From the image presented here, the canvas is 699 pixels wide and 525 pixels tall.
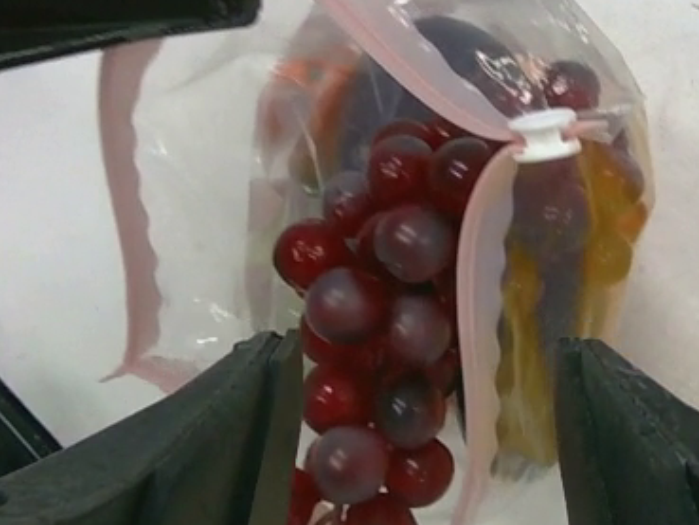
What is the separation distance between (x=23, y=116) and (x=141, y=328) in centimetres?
40.2

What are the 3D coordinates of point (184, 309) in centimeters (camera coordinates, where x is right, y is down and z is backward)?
(-4.8, 1.4, -25.4)

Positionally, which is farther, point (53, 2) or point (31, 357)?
point (31, 357)

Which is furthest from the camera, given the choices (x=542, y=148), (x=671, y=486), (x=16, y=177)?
(x=16, y=177)

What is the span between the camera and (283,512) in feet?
0.445

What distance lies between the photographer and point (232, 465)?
0.105m

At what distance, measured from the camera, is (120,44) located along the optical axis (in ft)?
0.682

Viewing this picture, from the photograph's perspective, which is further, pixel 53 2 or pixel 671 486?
pixel 53 2

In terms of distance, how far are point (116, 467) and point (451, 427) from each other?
0.458 ft

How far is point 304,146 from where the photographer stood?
26.9 centimetres

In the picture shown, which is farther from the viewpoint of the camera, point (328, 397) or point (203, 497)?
point (328, 397)

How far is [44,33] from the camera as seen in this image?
200 millimetres

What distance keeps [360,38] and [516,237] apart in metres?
0.059

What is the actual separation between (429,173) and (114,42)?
83 mm

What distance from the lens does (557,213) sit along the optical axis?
204 millimetres

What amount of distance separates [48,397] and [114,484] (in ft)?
1.508

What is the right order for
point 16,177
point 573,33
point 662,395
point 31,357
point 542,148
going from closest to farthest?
point 662,395, point 542,148, point 573,33, point 31,357, point 16,177

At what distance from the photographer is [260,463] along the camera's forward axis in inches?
4.74

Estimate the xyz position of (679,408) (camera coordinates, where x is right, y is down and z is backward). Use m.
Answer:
(0.042, 0.018, -0.100)

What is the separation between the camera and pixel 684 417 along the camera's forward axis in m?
0.095

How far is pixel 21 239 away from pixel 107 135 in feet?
1.189

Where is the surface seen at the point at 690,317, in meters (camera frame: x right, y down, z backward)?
(0.169, 0.027, -0.391)

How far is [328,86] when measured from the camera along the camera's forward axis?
263 millimetres
